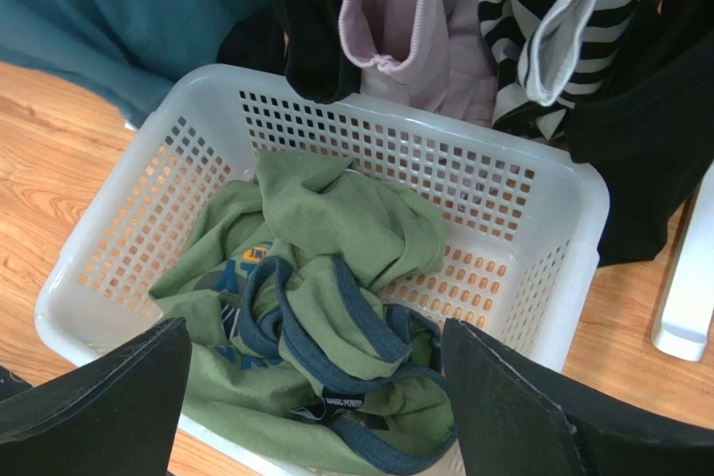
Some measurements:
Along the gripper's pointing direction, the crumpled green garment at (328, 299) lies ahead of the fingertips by 131mm.
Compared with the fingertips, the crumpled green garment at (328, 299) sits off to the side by 8mm to the right.
